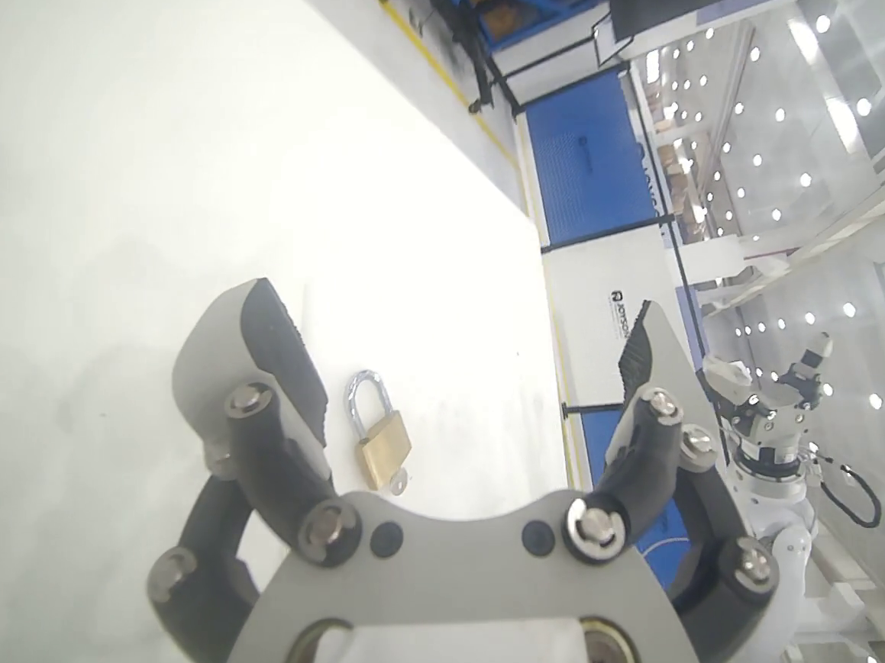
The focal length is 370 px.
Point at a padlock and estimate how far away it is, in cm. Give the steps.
Position in the image: (385, 445)
Opposite edges: (367, 370), (392, 492)
Size in the image = √((392 − 367)² + (492 − 370)²) = 125 px
Physical size ≈ 9.3 cm
Distance from the camera = focal length × physical size / size in the image = 370 × 9.3 / 125 = 27.5 cm
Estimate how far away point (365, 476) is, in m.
0.249
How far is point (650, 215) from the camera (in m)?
2.921
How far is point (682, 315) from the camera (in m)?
2.792
